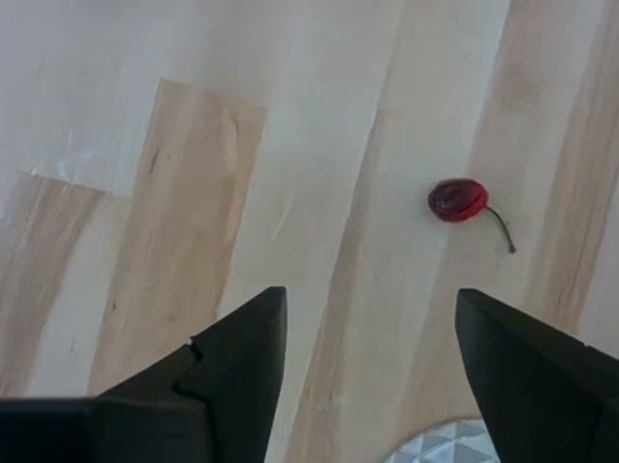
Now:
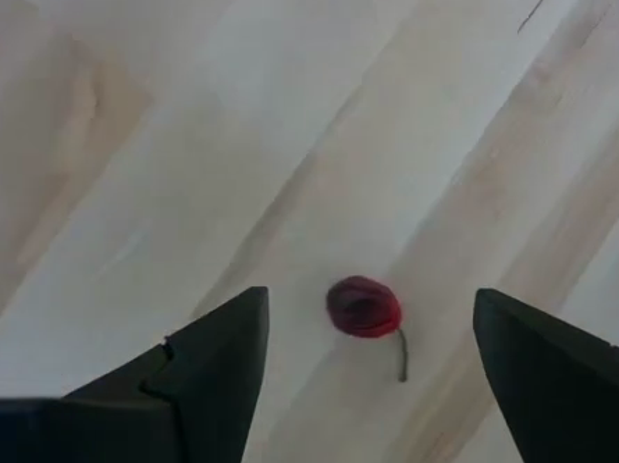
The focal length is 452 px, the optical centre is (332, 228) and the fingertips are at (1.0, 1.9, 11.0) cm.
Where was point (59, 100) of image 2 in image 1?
[215, 134]
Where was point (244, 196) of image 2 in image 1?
[346, 152]
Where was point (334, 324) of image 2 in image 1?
[441, 219]
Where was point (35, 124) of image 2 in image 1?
[207, 153]
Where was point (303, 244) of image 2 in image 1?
[400, 169]
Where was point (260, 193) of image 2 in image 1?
[356, 146]
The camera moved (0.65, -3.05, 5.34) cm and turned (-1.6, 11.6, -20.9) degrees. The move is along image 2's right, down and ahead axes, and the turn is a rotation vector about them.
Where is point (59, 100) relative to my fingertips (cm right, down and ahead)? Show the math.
Match in image 1: (215, 134)
Lens distortion: small
Without the rotation = (215, 134) rotated by (1.6, -11.6, 20.9) degrees = (160, 58)
Disparity in x = 160 - 59 = 101 px
Pixels from centre = 160 - 332 = -172 px
Depth = (focal length * move right - pixels from centre * move ahead) / disparity = (452 * 0.65 - (-172) * 5.34) / 101 = (293.8 - (-918.48)) / 101 = 1212.28 / 101 = 12.0 cm
Right of the camera = (x - centre x) * depth / focal length = (59 - 332) * 12.0 / 452 = -7.2 cm
Down from the camera = (y - centre y) * depth / focal length = (100 - 228) * 12.0 / 452 = -3.4 cm
Offset = (right, down, depth) - fingertips = (-7.2, -3.4, 12.0) - (1.0, 1.9, 11.0) = (-8.2, -5.3, 1.0) cm
Between the fingers? no
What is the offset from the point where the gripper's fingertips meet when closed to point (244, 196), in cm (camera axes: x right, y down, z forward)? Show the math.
Match in image 1: (346, 152)
Lens distortion: small
Without the rotation = (346, 152) rotated by (1.6, -11.6, 20.9) degrees = (285, 132)
Disparity in y = 132 - 196 = -64 px
Pixels from centre = 132 - 228 = -96 px
Depth = (focal length * move down - pixels from centre * move ahead) / disparity = (452 * (-3.05) - (-96) * 5.34) / (-64) = (-1378.6 - (-512.64)) / (-64) = -865.96 / (-64) = 13.5 cm
Right of the camera = (x - centre x) * depth / focal length = (244 - 332) * 13.5 / 452 = -2.6 cm
Down from the camera = (y - centre y) * depth / focal length = (196 - 228) * 13.5 / 452 = -1.0 cm
Offset = (right, down, depth) - fingertips = (-2.6, -1.0, 13.5) - (1.0, 1.9, 11.0) = (-3.6, -2.9, 2.5) cm
Between the fingers? no
